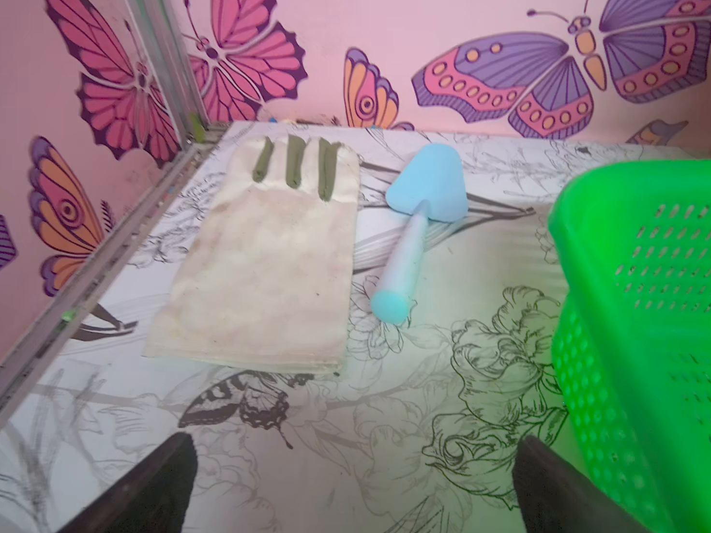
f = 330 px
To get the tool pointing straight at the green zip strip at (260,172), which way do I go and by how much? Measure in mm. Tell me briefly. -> 92 millimetres to the left and 23 millimetres up.
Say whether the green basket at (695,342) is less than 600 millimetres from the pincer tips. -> yes
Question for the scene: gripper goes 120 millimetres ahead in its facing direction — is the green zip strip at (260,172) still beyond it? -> yes
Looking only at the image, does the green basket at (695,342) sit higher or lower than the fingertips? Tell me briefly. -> In the image, the green basket at (695,342) appears higher than the fingertips.
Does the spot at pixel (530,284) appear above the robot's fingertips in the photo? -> Yes.
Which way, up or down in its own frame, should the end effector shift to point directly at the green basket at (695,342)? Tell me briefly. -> Move down.
